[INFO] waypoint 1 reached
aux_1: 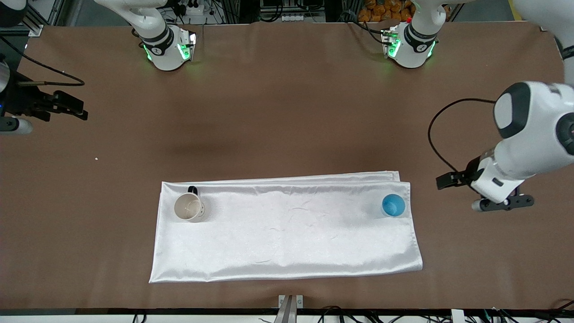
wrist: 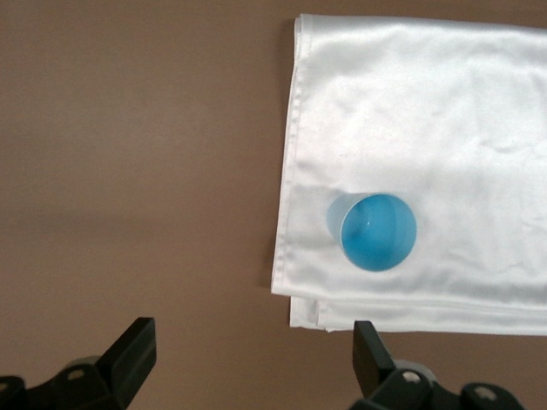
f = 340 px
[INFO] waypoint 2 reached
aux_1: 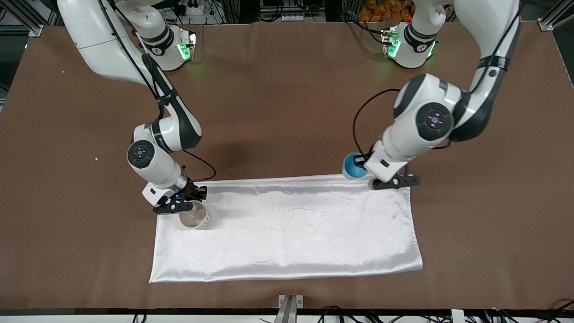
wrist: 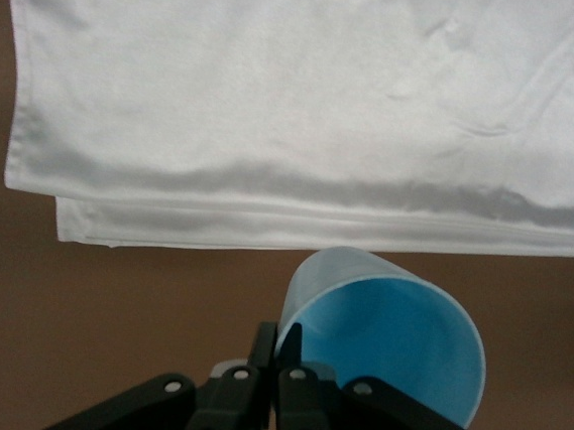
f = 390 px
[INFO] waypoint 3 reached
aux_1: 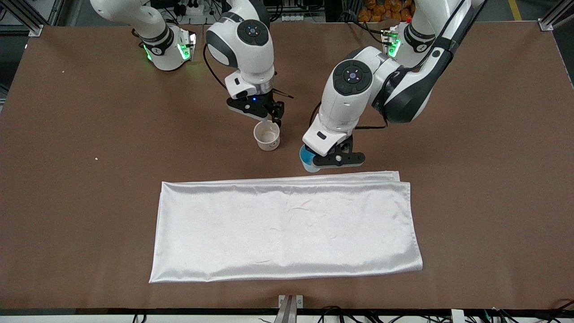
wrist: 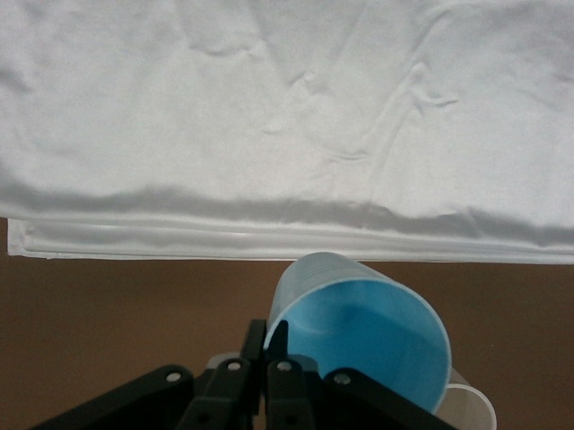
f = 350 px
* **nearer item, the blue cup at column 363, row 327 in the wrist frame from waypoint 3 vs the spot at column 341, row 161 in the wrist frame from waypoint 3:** blue cup at column 363, row 327 in the wrist frame from waypoint 3
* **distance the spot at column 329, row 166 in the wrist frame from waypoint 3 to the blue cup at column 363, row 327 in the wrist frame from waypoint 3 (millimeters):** 221
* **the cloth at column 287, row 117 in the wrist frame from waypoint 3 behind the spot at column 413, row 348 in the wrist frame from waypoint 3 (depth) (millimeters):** 214
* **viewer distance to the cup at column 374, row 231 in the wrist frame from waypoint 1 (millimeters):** 388
